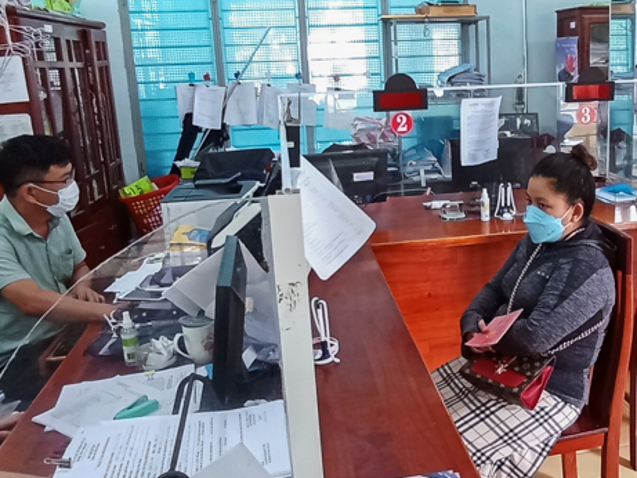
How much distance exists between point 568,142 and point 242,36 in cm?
294

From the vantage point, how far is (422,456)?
39.9 inches

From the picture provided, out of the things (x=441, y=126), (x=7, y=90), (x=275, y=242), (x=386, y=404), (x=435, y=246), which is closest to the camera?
(x=275, y=242)

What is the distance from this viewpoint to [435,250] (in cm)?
222

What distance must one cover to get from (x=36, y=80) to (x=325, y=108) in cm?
140

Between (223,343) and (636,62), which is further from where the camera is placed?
(636,62)

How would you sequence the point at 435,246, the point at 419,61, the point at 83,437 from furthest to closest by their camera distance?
the point at 419,61
the point at 435,246
the point at 83,437

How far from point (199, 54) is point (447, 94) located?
2817 mm

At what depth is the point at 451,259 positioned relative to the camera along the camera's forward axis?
2249 millimetres

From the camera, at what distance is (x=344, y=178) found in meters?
2.61

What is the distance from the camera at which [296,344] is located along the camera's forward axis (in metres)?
0.54

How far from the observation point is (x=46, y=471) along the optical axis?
35.1 inches

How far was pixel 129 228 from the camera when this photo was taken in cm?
413

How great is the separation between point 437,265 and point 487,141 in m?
0.58

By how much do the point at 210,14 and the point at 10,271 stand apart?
3609 mm

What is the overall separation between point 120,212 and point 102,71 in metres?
0.99

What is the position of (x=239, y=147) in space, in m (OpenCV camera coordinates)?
(-0.65, -0.80, 4.90)

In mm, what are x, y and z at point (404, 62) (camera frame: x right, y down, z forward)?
(736, -1503, 4744)

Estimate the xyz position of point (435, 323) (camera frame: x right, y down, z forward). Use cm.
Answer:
(48, 33, 234)

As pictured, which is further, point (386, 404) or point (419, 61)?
point (419, 61)

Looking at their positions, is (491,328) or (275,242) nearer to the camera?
(275,242)

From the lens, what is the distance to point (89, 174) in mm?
3558

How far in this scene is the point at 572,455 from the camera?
1677 mm
